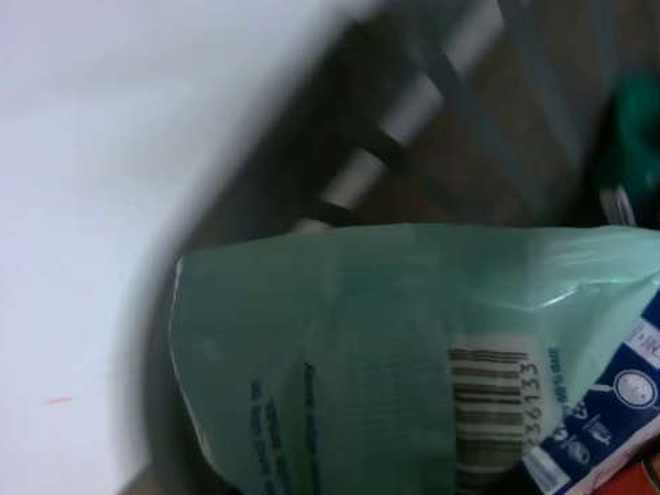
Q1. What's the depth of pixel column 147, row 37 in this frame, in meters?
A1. About 0.25 m.

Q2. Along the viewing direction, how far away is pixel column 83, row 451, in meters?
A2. About 0.49 m.

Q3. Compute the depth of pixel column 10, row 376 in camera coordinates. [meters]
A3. About 0.36 m.

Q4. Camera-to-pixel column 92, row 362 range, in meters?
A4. About 0.41 m.

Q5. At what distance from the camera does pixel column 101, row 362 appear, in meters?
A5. About 0.42 m.

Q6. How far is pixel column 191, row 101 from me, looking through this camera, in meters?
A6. About 0.30 m.

